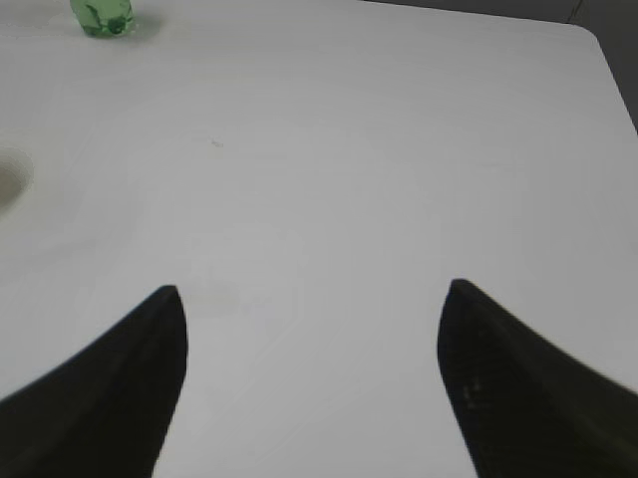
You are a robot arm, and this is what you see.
Would you say point <57, 375> is behind point <135, 68>, depth-wise, from the camera's view? Reply YES or NO. Answer: NO.
Which one is less deep in the scene, point <380, 176> or point <401, 358>? Use a full sentence. Answer: Looking at point <380, 176> and point <401, 358>, what sits nearer the lens is point <401, 358>.
distance camera point <94, 329>
(Unit: mm) Roughly is fine. Use a full sentence. Answer: Along the camera's viewing axis, point <94, 329> is 335 mm out.
how far away is point <363, 376> from the camera in this shot
(Unit: mm) Roughly is fine. Use a full sentence. Answer: Seen from the camera, point <363, 376> lies at a depth of 323 mm.
i need the depth for point <127, 309>
(Unit: mm) Roughly is fine. Use a full sentence. Answer: From where the picture was taken, point <127, 309> is about 345 mm away.
